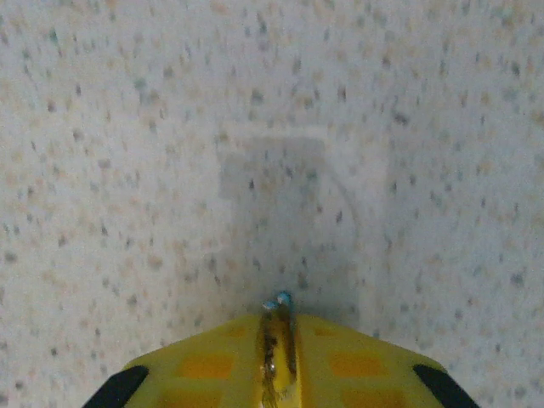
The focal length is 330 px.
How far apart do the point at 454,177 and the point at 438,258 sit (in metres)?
0.024

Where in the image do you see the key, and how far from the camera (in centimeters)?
[277, 345], 9.3 centimeters

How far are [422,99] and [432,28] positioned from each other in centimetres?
1.9

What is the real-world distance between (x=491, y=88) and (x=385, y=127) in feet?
0.105

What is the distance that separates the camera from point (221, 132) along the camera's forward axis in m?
0.092

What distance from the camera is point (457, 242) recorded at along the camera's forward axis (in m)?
0.096

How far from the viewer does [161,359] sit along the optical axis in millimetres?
66

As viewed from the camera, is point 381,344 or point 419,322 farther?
point 419,322

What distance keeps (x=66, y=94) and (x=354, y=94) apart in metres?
0.079

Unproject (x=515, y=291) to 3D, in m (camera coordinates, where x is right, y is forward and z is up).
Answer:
(0.072, 0.098, -0.025)

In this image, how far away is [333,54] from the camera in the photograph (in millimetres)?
91

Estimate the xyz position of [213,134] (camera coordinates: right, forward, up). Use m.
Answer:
(-0.016, 0.092, 0.020)

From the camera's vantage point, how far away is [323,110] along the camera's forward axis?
0.092 metres

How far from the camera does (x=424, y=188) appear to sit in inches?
3.72

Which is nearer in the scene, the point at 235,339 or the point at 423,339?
the point at 235,339

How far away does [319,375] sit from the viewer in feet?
0.198

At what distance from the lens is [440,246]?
96mm
